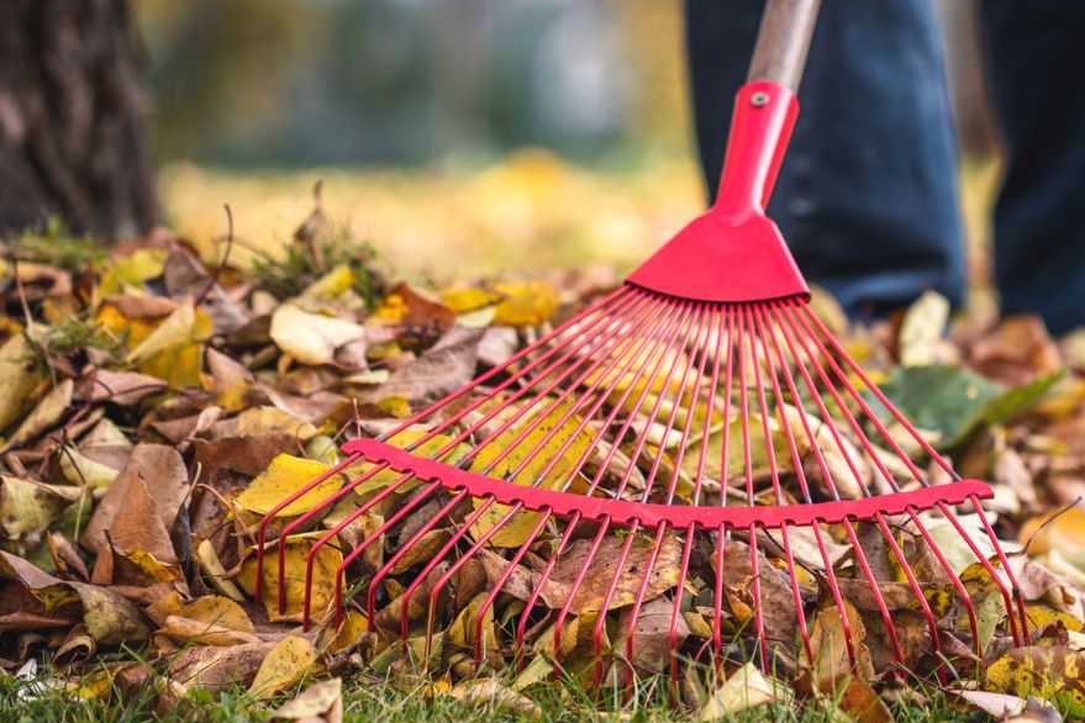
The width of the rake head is 37.7 cm.
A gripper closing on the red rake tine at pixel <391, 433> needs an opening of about 0.3 cm.
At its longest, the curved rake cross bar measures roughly 32.6 cm.
